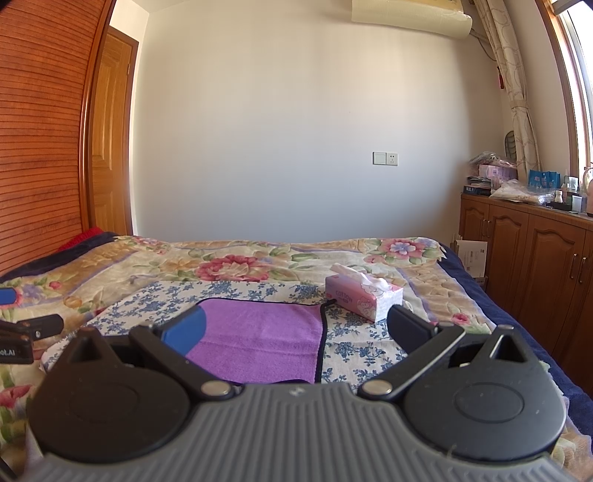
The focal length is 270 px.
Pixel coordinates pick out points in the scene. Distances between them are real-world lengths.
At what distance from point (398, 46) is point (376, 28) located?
0.663ft

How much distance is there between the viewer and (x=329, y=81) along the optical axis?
1.599 m

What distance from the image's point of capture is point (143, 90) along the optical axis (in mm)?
1696

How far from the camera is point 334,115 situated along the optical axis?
1653mm

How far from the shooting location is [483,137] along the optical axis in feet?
5.084

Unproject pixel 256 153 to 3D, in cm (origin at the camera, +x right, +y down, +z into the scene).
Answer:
(-27.8, -59.6, 175.8)

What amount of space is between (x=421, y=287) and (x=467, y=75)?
70.70 inches

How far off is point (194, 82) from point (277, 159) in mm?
889

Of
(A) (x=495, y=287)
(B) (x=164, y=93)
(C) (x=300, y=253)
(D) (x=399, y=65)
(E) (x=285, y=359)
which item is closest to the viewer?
(E) (x=285, y=359)

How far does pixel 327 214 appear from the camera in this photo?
1805 millimetres

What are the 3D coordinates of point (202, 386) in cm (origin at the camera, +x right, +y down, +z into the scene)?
(-2.2, 3.3, 5.5)

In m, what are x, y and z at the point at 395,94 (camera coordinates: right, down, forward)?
(0.655, -1.000, 1.574)

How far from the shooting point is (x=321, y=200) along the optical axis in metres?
1.790

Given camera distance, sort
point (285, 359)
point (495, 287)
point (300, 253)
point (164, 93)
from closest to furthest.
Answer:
point (285, 359) → point (300, 253) → point (495, 287) → point (164, 93)

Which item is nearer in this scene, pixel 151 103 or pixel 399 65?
pixel 399 65

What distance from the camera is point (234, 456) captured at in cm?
3.6

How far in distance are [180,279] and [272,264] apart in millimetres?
322

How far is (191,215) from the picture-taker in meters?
1.898

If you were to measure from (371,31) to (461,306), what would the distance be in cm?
188.4

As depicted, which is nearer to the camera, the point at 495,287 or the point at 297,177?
the point at 495,287

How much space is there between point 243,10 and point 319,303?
2.153m

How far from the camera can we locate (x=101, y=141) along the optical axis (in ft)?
4.831

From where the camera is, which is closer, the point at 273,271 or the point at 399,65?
the point at 273,271
